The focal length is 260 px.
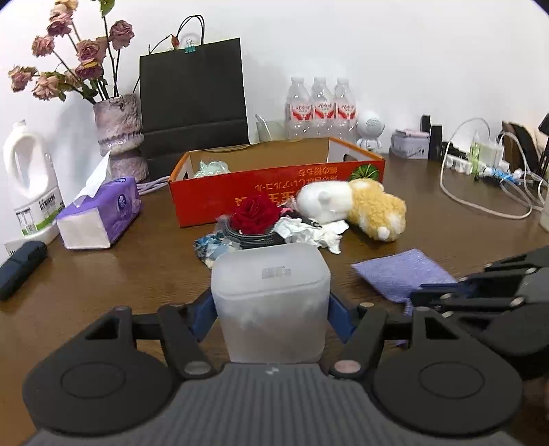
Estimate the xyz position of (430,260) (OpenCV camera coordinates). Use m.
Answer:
(0.166, 0.031, 0.234)

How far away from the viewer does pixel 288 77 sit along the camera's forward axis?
601 millimetres

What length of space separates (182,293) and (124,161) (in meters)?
0.493

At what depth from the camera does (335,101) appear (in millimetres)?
610

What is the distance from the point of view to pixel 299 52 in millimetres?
566

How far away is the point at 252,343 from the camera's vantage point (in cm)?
12.3

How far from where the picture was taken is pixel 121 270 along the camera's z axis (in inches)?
10.67

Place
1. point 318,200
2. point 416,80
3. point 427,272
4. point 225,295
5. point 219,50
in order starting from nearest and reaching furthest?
point 225,295
point 427,272
point 318,200
point 219,50
point 416,80

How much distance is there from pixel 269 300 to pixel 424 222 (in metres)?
0.313

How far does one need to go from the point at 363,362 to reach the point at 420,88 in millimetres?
872

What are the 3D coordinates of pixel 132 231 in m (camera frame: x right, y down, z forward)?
(-0.220, 0.002, 0.357)

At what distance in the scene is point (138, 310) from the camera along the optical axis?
0.215 meters

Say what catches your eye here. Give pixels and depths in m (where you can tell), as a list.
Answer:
- white jug [31, 185]
- flower vase [118, 134]: 0.511 m
- open red cardboard box [274, 191]
- purple tissue pack [100, 219]: 0.292 m
- dark case [20, 268]
- black bag [192, 102]: 0.512 m

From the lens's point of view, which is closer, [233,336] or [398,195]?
[233,336]

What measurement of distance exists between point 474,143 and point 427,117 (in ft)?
0.633

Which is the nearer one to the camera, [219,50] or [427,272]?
[427,272]

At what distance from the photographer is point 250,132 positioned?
2.153ft

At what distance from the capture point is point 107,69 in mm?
436
